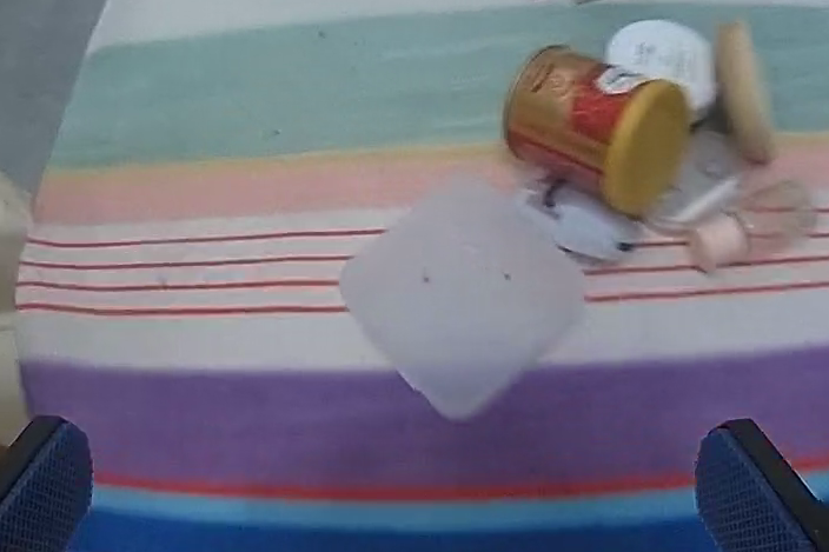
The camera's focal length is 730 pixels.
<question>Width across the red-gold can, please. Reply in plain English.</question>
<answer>Just about 2.0 in.</answer>
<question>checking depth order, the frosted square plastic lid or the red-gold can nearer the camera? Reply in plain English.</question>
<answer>The red-gold can sits closer.</answer>
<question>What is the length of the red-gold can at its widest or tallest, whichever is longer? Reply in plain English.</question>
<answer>My estimate is 3.1 in.</answer>
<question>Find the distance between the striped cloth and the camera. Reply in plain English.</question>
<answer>It's about 15.0 in away.</answer>
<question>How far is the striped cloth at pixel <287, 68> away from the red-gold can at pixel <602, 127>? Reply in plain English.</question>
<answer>Just about 7.2 in.</answer>
